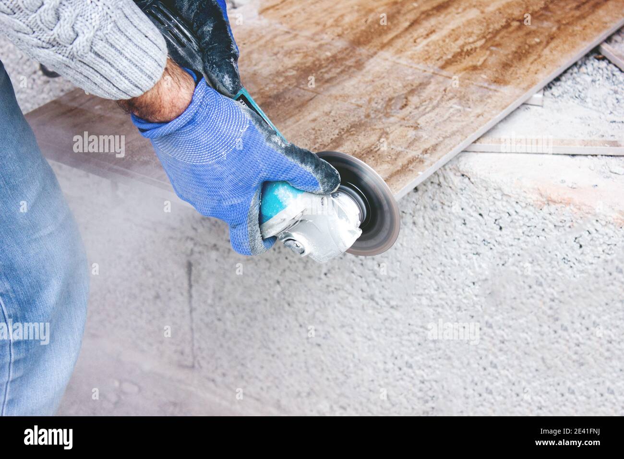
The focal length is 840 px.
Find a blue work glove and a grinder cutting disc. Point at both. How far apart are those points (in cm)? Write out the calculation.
Blue work glove: pixel (231, 163), depth ~ 77.0 cm
Grinder cutting disc: pixel (367, 202), depth ~ 91.1 cm
Difference across the image ~ 13.8 cm
Depth difference = 91.1 - 77.0 = 14.1 cm
Straight-line distance = sqrt(difference across the image**2 + depth difference**2) = sqrt(13.8**2 + 14.1**2) = 19.7 cm
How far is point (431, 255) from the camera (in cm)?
98.2
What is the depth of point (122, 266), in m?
1.206
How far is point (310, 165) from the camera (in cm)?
80.2
